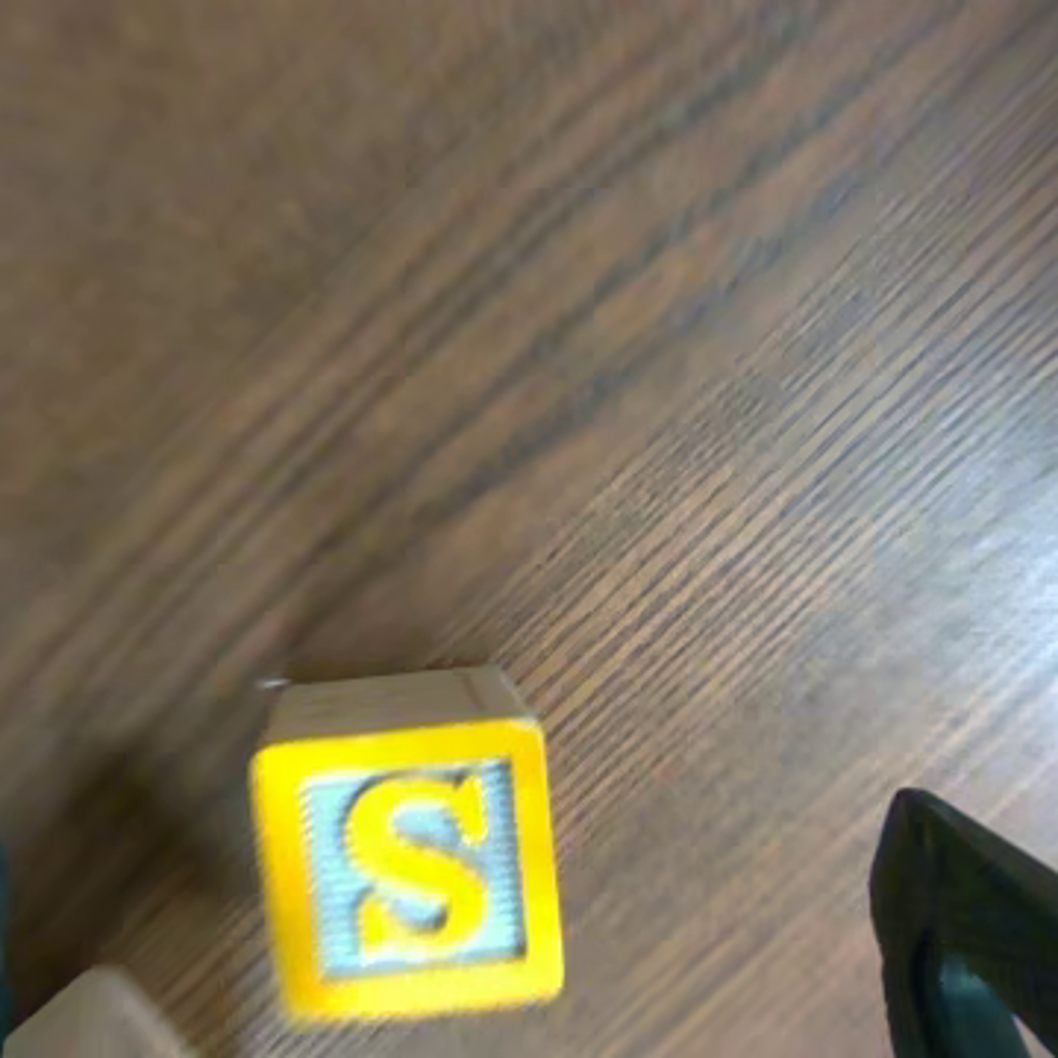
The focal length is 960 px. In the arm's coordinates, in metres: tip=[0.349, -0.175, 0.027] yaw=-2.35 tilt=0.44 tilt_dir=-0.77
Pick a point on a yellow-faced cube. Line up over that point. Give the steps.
Yellow-faced cube: at (401, 774)
Where the gripper would land: (398, 853)
Gap right in the image ≈ 0.000 m
Gap up in the image ≈ 0.008 m
Image right, in the arm's axes = (cos(yaw), sin(yaw)) = (cos(-2.35), sin(-2.35)) = (-0.703, -0.711)
Image up, in the arm's axes = (-sin(yaw), cos(yaw)) = (0.711, -0.703)
Move = gap right × image right + gap up × image up = 0.000 × (-0.703, -0.711) + 0.008 × (0.711, -0.703) = (0.006, -0.006) m
Goal = tip + move = (0.349, -0.175) + (0.006, -0.006) = (0.355, -0.181) m
Length of the move = √(0.006² + (-0.006)²) = 0.008 m
Already lined up (within 0.02 m)? 0.008 < 0.02, so yes
